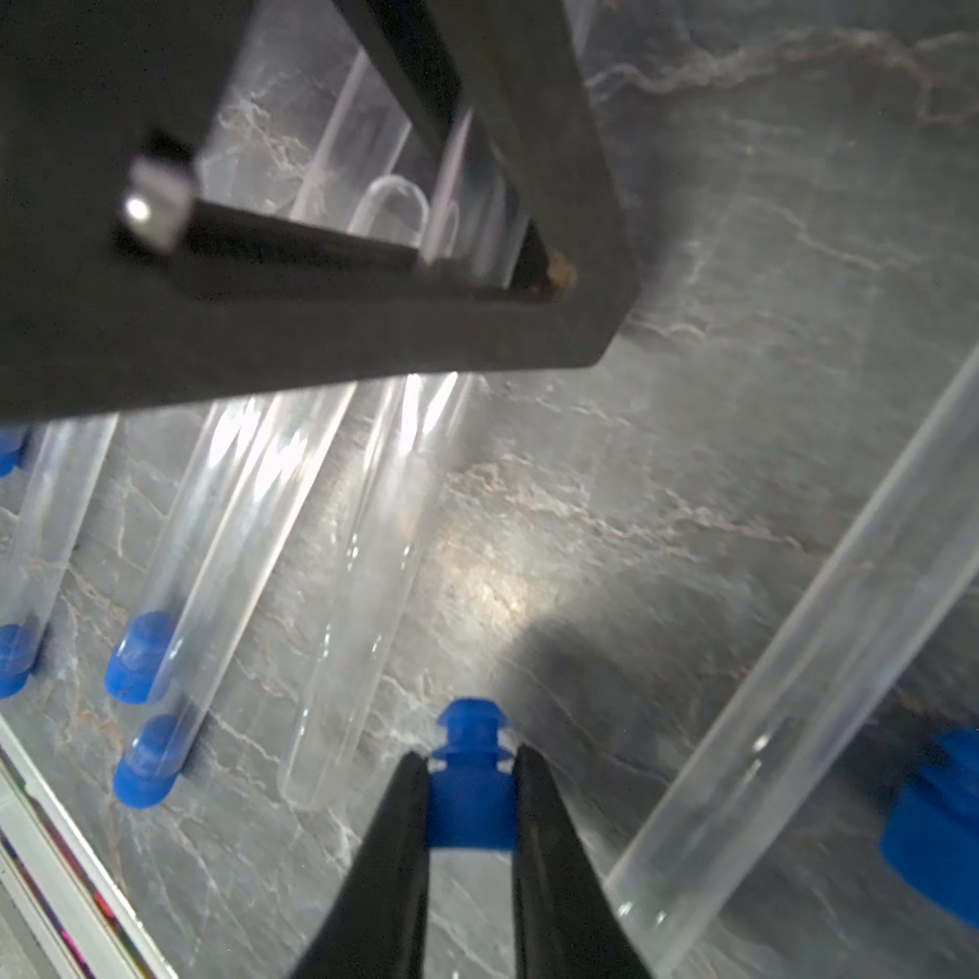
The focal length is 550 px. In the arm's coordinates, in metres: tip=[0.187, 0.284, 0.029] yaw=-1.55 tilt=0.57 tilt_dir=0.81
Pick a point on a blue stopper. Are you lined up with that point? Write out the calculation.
Blue stopper: pixel (468, 804)
Going straight down, the gripper lands at: (505, 735)
Error right in the image ≈ 0.005 m, after correcting for the viewing angle (in raw pixels, the point is left of the landing spot)
Error up in the image ≈ 0.006 m, after correcting for the viewing angle (in raw pixels, the point is below the landing spot)
Image right, in the arm's axes = (cos(yaw), sin(yaw)) = (cos(-1.55), sin(-1.55)) = (0.021, -1.000)
Image up, in the arm's axes = (-sin(yaw), cos(yaw)) = (1.000, 0.021)
Move = error right · image right + error up · image up = 0.005 · (0.021, -1.000) + 0.006 · (1.000, 0.021) = (0.006, -0.005) m
Goal = tip + move = (0.187, 0.284) + (0.006, -0.005) = (0.193, 0.279) m
Length of the move = √(0.006² + (-0.005)²) = 0.008 m
Lined up (within 0.02 m)? 0.008 < 0.02, so yes
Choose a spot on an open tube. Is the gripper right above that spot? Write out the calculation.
Open tube: pixel (932, 509)
Going straight down, the gripper lands at: (505, 735)
Error right in the image ≈ 0.066 m
Error up in the image ≈ 0.048 m
Image right, in the arm's axes = (cos(yaw), sin(yaw)) = (cos(-1.55), sin(-1.55)) = (0.021, -1.000)
Image up, in the arm's axes = (-sin(yaw), cos(yaw)) = (1.000, 0.021)
Move = error right · image right + error up · image up = 0.066 · (0.021, -1.000) + 0.048 · (1.000, 0.021) = (0.049, -0.065) m
Goal = tip + move = (0.187, 0.284) + (0.049, -0.065) = (0.236, 0.219) m
Length of the move = √(0.049² + (-0.065)²) = 0.081 m
Lined up (within 0.02 m)? 0.081 ≥ 0.02, so no
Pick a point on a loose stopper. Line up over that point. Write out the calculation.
Loose stopper: pixel (967, 830)
Going straight down, the gripper lands at: (505, 735)
Error right in the image ≈ 0.069 m
Error up in the image ≈ 0.010 m, after correcting for the viewing angle (in raw pixels, the point is below the landing spot)
Image right, in the arm's axes = (cos(yaw), sin(yaw)) = (cos(-1.55), sin(-1.55)) = (0.021, -1.000)
Image up, in the arm's axes = (-sin(yaw), cos(yaw)) = (1.000, 0.021)
Move = error right · image right + error up · image up = 0.069 · (0.021, -1.000) + 0.010 · (1.000, 0.021) = (0.011, -0.069) m
Goal = tip + move = (0.187, 0.284) + (0.011, -0.069) = (0.198, 0.215) m
Length of the move = √(0.011² + (-0.069)²) = 0.070 m
Lined up already (within 0.02 m)? 0.070 ≥ 0.02, so no
